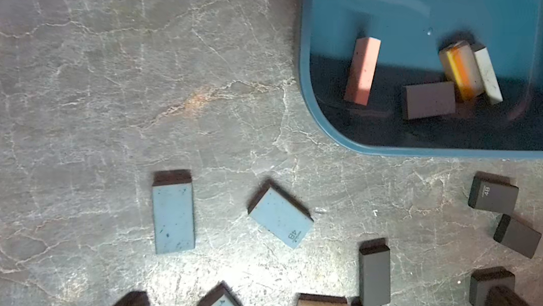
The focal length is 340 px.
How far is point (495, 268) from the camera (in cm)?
32.9
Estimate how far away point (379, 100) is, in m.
0.27
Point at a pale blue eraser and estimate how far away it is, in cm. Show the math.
Position in the image: (170, 195)
Edge pixels: (171, 181), (175, 251)
Apparent span = √((175 − 171)² + (251 − 181)²) = 70 px
Actual span ≈ 4.5 cm
Depth = focal length × actual span / apparent span = 340 × 4.5 / 70 = 21.9 cm
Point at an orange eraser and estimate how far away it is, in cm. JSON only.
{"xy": [367, 44], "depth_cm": 23.7}
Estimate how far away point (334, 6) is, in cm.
25.2
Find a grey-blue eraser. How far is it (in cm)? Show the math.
Position in the image: (275, 212)
Edge pixels: (258, 199), (305, 235)
Apparent span = √((305 − 258)² + (235 − 199)²) = 59 px
Actual span ≈ 4.4 cm
Depth = focal length × actual span / apparent span = 340 × 4.4 / 59 = 25.4 cm
